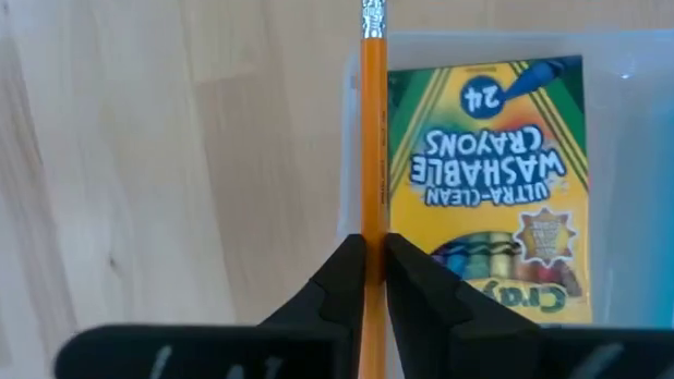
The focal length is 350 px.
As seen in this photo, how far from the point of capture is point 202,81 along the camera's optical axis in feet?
0.573

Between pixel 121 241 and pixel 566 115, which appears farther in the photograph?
pixel 121 241

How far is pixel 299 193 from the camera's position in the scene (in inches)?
6.87

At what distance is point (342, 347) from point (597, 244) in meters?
0.164

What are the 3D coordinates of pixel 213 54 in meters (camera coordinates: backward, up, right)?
(-0.173, 0.066, -0.060)

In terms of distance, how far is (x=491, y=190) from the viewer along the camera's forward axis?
0.126 m

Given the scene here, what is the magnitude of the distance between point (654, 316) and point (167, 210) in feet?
0.764

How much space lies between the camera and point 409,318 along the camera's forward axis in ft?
0.260

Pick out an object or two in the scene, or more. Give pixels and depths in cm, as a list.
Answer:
- orange pencil (372, 146): 10.0 cm
- yellow-green crayon box (495, 180): 12.6 cm

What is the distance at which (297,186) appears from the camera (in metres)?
0.174

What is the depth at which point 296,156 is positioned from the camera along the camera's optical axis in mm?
173

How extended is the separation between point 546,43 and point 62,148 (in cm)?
24.5

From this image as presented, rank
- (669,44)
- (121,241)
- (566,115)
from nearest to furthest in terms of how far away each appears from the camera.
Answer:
(566,115)
(669,44)
(121,241)

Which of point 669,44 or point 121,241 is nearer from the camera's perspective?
point 669,44

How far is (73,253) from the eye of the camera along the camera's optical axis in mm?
191

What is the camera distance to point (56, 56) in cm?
18.1

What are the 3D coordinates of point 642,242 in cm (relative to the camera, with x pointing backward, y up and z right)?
(-15.0, -2.3, 13.3)

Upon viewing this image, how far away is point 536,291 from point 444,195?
4.7cm
